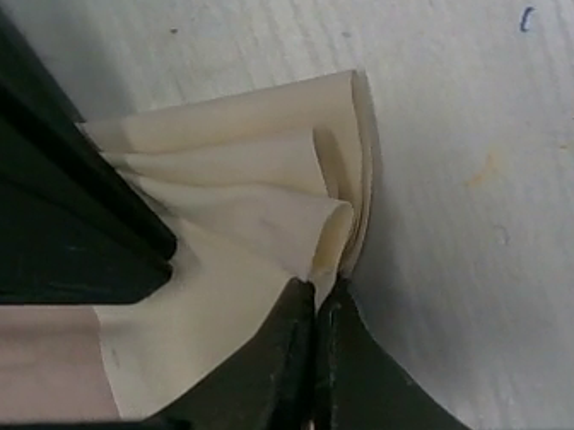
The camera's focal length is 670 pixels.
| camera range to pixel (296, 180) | 14.6 cm. |
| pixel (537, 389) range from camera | 14.6 cm. |
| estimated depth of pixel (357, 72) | 14.1 cm. |
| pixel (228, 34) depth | 14.6 cm. |
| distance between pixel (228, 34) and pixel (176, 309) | 6.5 cm. |
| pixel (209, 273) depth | 15.8 cm. |
